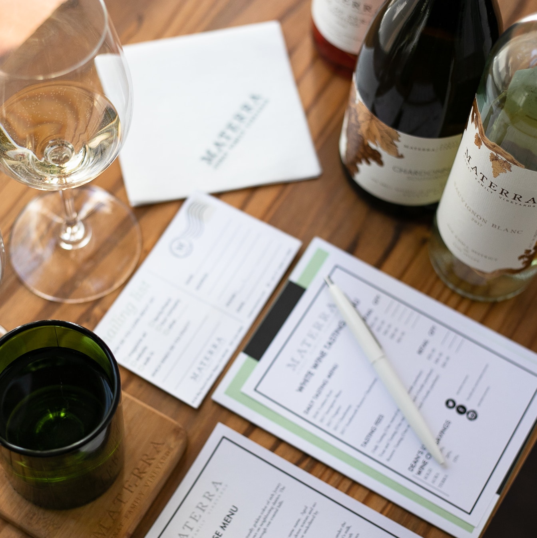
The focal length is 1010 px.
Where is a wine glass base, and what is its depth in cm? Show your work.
Location: (76, 263)
Edge pixels: (10, 257), (140, 235)
Span in pixels = √((140 - 10)² + (257 - 235)²) = 132 px
True span ≈ 8.1 cm
Distance = focal length × true span / span in pixels = 1010 × 8.1 / 132 = 62.0 cm
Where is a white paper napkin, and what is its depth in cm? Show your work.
Location: (214, 115)
Edge pixels: (121, 151), (295, 87)
Span in pixels = √((295 - 121)² + (151 - 87)²) = 185 px
True span ≈ 12.2 cm
Distance = focal length × true span / span in pixels = 1010 × 12.2 / 185 = 66.6 cm
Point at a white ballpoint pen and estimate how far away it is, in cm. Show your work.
Location: (384, 370)
Edge pixels: (326, 277), (442, 464)
Span in pixels = √((442 - 326)² + (464 - 277)²) = 220 px
True span ≈ 12.8 cm
Distance = focal length × true span / span in pixels = 1010 × 12.8 / 220 = 58.8 cm
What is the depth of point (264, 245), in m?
0.623
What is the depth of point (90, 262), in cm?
61.7
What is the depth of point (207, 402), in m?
0.585
